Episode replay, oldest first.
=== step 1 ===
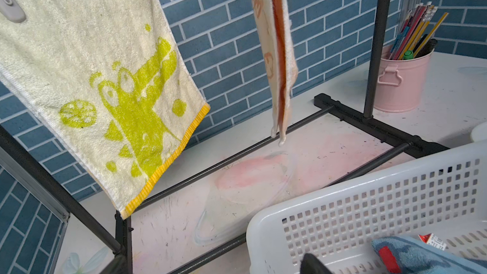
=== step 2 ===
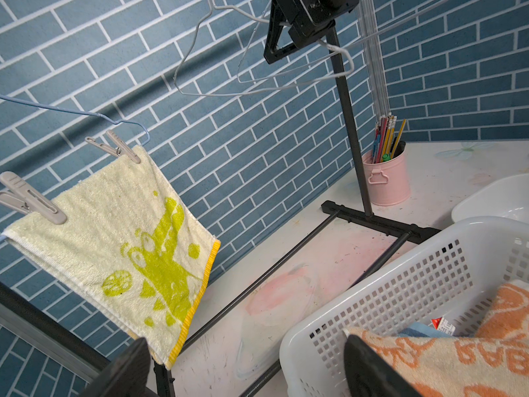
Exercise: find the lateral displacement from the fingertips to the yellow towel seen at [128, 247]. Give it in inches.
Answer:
6.2 inches left.
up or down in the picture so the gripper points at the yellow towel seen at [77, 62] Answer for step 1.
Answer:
Up.
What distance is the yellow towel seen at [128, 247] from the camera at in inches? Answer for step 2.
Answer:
11.7 inches.
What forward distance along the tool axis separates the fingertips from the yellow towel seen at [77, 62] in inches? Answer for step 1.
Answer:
6.6 inches.
